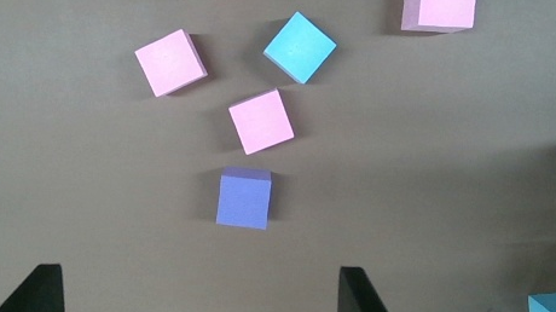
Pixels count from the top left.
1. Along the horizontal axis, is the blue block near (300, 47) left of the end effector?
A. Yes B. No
B. No
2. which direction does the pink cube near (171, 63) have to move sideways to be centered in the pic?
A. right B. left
A. right
